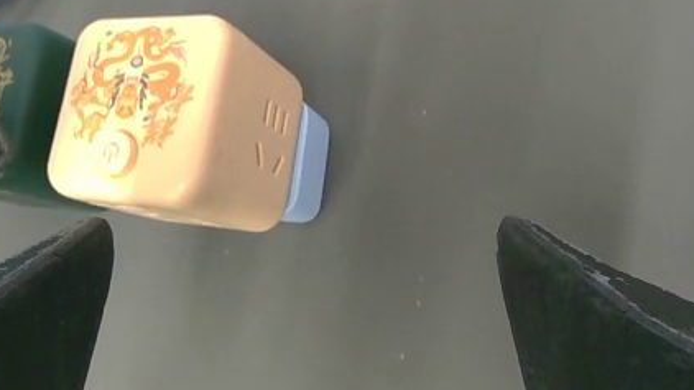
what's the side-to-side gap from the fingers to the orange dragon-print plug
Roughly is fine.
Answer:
Left by 3 centimeters.
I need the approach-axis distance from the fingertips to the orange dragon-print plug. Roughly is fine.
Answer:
About 4 centimeters.
